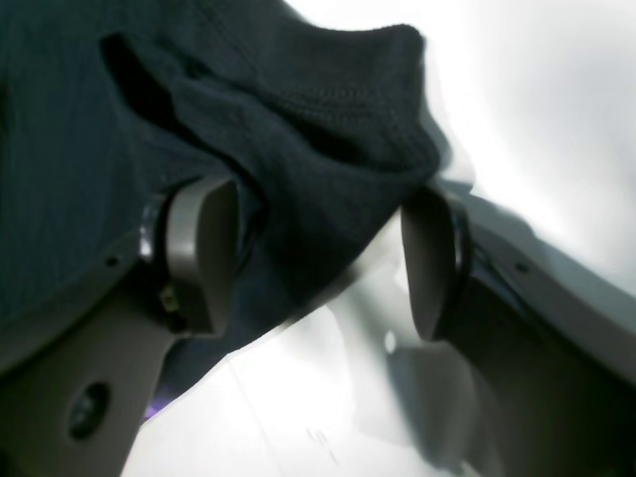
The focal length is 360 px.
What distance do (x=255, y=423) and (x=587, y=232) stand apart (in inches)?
6.28

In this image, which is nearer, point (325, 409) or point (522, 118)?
point (522, 118)

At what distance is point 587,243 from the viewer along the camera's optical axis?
89 millimetres

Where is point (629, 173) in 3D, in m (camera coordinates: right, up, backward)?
(0.071, 0.015, -0.082)

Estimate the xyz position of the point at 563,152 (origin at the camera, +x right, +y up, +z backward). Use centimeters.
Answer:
(6.0, 2.1, -8.9)

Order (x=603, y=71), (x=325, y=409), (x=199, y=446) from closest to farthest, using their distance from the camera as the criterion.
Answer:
(x=603, y=71) < (x=325, y=409) < (x=199, y=446)

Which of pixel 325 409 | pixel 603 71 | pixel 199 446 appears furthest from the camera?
pixel 199 446

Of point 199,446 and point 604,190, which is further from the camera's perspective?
point 199,446

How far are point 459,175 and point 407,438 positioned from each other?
0.095m

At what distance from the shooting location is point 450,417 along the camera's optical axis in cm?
12.0

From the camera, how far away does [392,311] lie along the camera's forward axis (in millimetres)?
126

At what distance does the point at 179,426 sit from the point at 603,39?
26.3cm

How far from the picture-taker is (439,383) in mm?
121

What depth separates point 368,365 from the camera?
0.135 meters

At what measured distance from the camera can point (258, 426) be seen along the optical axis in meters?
0.176

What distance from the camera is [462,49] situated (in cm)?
9.8

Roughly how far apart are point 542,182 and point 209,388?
7.14 inches

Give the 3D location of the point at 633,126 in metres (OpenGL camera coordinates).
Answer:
(0.070, 0.025, -0.080)

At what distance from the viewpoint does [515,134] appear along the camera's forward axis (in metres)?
0.094

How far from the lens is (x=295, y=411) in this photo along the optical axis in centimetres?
16.0

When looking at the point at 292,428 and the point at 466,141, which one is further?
the point at 292,428

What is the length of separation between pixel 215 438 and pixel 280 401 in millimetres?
68
